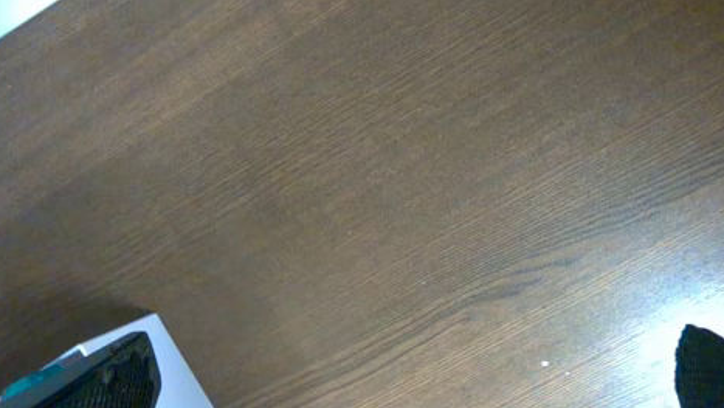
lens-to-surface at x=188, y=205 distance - 44.2 centimetres
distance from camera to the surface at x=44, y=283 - 46.6 centimetres
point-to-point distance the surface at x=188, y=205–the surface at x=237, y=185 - 4.7 centimetres
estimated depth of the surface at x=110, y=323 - 45.6 centimetres
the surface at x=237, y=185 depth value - 43.5 centimetres
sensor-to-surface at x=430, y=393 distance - 41.3 centimetres
